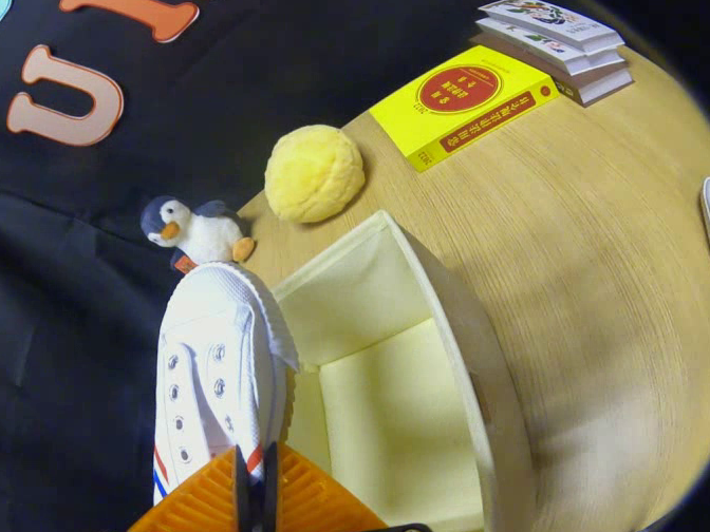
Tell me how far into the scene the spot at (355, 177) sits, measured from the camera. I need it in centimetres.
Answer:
45.0
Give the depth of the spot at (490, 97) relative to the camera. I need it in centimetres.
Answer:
36.7
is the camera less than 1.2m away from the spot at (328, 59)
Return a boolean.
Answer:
true
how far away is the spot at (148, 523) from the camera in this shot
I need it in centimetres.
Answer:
5.5
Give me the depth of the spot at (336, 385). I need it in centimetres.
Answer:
31.8
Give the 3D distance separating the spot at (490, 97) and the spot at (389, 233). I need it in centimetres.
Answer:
31.9
